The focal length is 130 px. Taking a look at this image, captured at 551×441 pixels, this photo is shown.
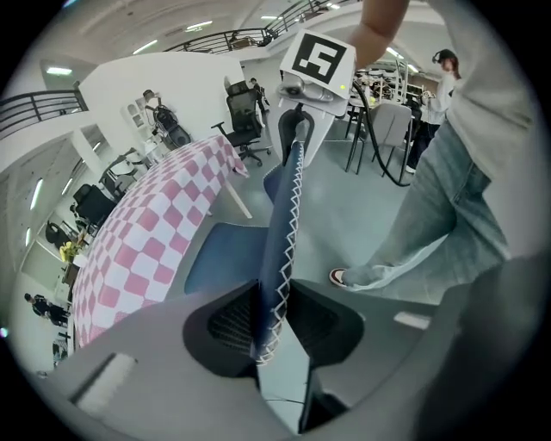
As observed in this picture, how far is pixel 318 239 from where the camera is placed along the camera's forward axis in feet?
3.160

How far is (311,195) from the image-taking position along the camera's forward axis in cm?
125.4

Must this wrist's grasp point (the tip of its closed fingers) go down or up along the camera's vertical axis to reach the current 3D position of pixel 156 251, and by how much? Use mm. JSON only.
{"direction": "down", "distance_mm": 66}

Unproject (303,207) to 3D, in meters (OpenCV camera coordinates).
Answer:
(0.300, -0.104, 1.181)

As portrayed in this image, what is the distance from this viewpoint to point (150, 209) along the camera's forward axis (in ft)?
1.107

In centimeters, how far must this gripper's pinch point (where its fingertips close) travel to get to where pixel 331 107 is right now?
22.4

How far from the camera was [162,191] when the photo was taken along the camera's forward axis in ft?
1.254

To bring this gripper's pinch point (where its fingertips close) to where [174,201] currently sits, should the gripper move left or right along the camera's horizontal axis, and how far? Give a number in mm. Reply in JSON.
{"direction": "left", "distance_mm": 379}

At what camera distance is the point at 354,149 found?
1189 mm

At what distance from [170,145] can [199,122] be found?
1090mm

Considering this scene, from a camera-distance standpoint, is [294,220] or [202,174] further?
[202,174]

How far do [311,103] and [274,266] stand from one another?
215mm

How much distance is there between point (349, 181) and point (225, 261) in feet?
4.706

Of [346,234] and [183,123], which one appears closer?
[346,234]

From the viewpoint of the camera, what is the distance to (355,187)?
1212mm

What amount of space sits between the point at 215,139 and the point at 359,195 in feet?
4.308

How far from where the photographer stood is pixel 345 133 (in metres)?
2.041

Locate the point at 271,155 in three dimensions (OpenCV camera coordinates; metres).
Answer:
(0.007, -1.017, 1.972)

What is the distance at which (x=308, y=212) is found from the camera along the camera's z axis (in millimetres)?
1137

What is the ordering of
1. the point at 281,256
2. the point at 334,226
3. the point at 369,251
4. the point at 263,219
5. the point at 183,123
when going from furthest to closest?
the point at 183,123 > the point at 263,219 > the point at 334,226 > the point at 369,251 > the point at 281,256

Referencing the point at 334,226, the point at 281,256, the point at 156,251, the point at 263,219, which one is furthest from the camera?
the point at 263,219

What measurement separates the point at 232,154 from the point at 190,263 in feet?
3.317

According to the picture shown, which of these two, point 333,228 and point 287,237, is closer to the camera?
point 287,237

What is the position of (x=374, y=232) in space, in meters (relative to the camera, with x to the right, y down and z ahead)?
(0.846, 0.121, 0.889)

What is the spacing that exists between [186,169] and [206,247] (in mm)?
374

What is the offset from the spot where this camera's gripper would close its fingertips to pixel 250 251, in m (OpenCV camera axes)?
(-0.099, 0.088, 0.432)

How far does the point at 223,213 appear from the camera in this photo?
4.466ft
